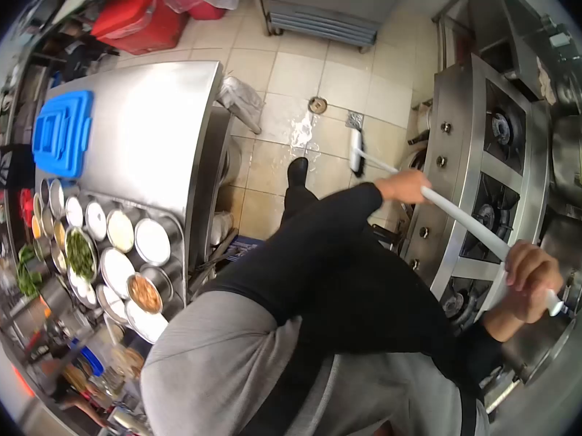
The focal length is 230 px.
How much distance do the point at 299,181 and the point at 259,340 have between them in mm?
1172

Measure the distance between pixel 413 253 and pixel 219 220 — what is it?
0.962 meters

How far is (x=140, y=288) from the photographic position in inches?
15.85

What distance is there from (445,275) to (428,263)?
0.299ft

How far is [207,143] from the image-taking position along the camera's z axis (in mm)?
696

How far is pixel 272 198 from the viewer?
1372 mm

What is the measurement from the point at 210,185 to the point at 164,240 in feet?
1.301

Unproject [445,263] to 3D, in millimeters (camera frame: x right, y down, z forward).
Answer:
(515, 150, 609)

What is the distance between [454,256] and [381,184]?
43.9 cm

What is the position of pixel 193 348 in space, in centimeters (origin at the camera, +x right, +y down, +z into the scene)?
(-6.9, 9.1, 12.7)

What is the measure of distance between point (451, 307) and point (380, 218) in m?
0.752

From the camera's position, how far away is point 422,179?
45.1cm

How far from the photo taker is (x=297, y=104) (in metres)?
1.202

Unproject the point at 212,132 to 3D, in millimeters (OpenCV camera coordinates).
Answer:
(-267, -291, 696)

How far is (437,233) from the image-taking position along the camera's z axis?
679mm

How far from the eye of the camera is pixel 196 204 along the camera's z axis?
2.393ft

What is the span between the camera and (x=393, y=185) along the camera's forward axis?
0.442 meters

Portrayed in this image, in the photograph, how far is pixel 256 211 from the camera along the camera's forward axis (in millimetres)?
1372
